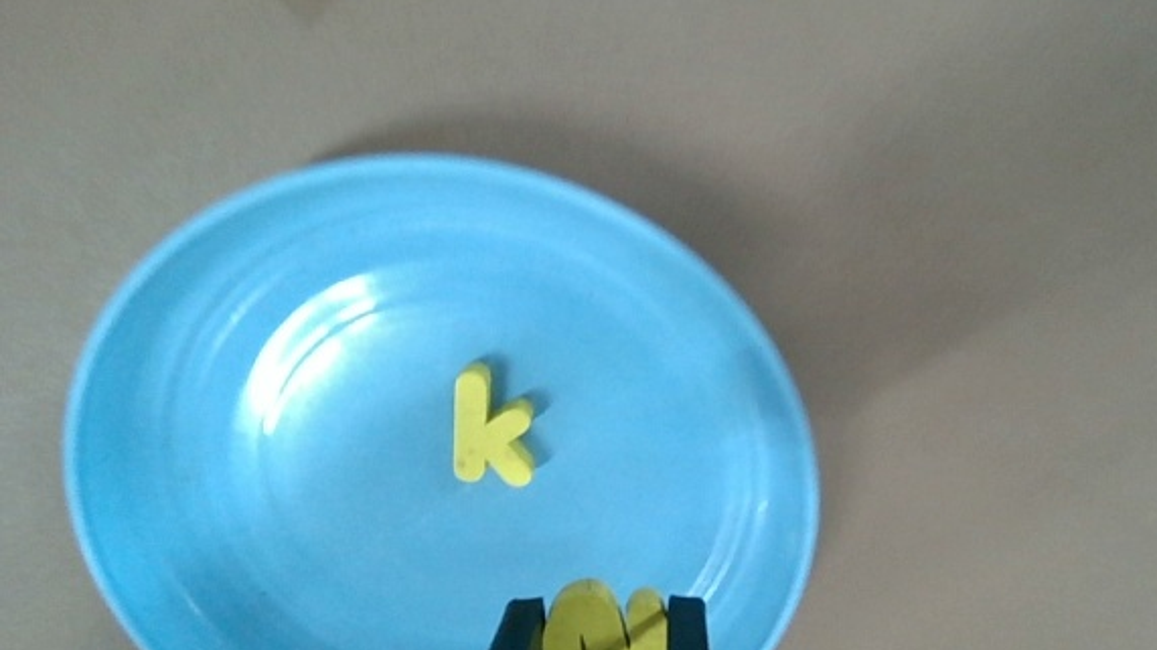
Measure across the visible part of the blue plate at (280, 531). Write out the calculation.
Actual span ≈ 18.7 cm
Edges: (70, 493), (788, 377)
Span in the image = √((788 − 70)² + (493 − 377)²) = 727 px
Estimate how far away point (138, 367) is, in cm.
20.1
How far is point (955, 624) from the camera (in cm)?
25.7
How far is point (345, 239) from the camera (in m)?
0.197
